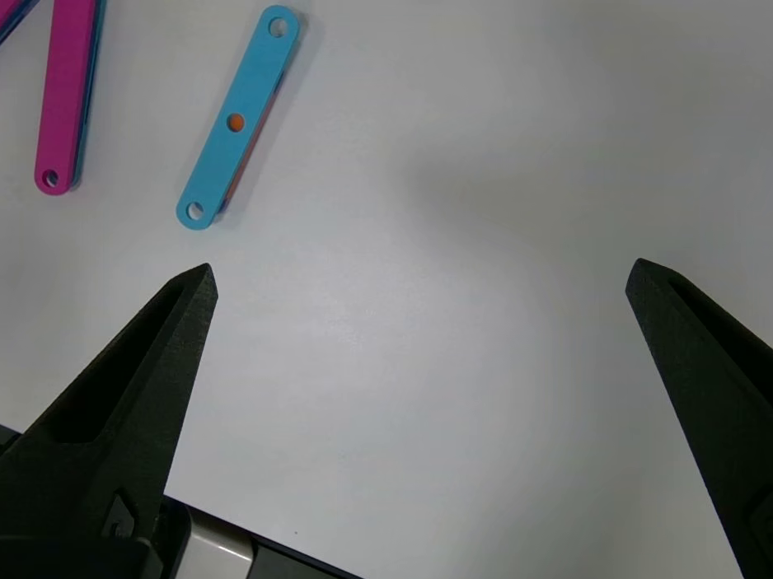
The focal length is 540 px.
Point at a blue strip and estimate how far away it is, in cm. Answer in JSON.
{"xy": [268, 50], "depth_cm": 26.3}
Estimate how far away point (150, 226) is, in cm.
29.9
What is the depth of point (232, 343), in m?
0.306
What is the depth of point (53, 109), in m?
0.281
